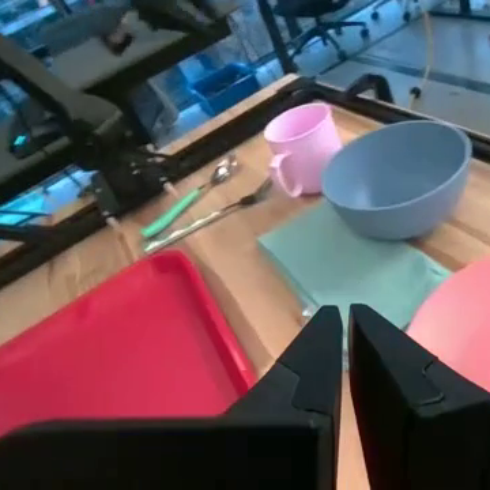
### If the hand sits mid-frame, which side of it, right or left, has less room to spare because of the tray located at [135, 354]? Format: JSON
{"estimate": "left"}

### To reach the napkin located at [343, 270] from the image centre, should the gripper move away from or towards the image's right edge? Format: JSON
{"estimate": "towards"}

